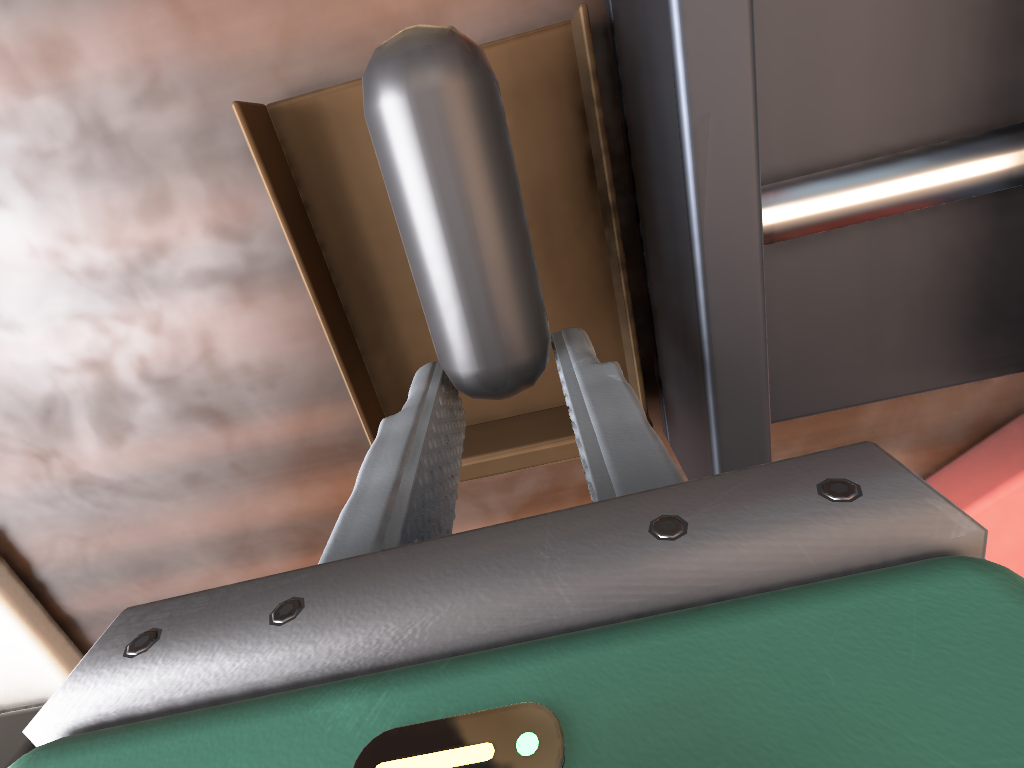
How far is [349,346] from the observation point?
0.228m

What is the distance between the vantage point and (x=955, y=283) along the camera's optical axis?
225 millimetres

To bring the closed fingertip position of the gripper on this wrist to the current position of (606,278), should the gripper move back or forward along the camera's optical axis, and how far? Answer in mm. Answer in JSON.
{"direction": "forward", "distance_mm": 43}

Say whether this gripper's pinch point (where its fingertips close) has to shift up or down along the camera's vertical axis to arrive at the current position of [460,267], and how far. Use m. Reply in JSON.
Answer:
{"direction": "up", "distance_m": 0.027}

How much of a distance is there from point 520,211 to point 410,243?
0.030 m

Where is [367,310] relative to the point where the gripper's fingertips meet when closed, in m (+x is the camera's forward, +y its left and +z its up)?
(0.048, 0.061, 0.029)

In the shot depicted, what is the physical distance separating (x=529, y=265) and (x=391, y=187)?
0.040 meters

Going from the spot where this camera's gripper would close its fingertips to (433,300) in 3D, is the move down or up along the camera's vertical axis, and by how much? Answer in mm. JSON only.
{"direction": "up", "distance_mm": 20}

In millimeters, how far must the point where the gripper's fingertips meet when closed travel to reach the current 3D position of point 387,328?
77

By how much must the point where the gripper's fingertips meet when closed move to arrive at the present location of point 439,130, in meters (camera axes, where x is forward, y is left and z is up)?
(-0.061, 0.015, 0.056)

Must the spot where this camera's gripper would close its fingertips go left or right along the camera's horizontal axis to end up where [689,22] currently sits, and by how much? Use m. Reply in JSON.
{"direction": "right", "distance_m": 0.043}

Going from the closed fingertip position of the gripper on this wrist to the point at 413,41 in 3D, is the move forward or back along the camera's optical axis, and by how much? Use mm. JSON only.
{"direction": "back", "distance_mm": 64}

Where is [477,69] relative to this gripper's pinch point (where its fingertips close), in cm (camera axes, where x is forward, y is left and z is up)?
(-6.0, 0.6, 7.1)

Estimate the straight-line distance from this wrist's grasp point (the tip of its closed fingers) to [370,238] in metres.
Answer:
0.087

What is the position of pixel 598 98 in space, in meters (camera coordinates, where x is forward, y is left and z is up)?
(0.179, -0.029, 0.094)

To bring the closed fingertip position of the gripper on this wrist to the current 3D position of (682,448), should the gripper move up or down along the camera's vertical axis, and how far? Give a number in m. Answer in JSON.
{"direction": "down", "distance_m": 0.029}

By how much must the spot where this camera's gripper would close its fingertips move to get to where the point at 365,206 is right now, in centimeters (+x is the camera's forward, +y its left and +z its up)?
(2.9, 5.7, 6.8)

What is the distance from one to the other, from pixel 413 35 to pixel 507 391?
9.0 cm

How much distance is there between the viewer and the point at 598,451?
107 millimetres

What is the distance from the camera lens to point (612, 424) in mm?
114
